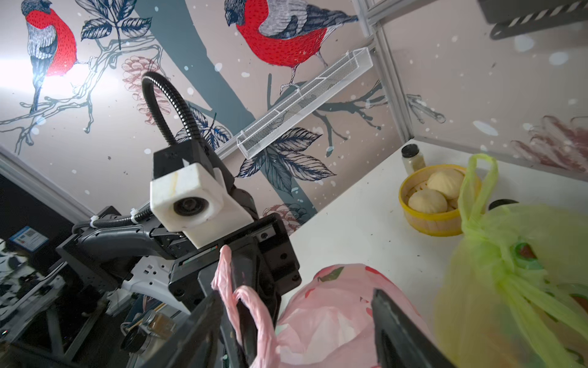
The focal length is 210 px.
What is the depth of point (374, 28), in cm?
64.3
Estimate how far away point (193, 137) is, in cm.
15.3
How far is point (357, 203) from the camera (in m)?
0.687
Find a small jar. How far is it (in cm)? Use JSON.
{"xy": [412, 157], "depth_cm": 56.0}
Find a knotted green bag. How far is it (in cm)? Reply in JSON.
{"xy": [509, 270], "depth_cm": 22.4}
